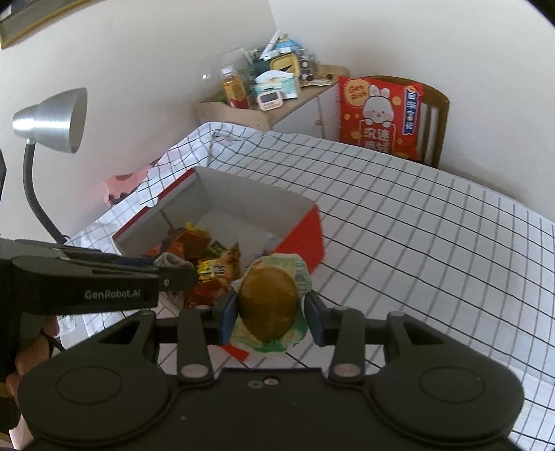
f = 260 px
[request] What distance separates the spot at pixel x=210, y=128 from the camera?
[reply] 72.1 cm.
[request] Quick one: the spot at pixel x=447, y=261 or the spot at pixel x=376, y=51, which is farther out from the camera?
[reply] The spot at pixel x=376, y=51.
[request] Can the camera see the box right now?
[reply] Yes.
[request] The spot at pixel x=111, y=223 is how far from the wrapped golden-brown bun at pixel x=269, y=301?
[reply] 60.2 cm.
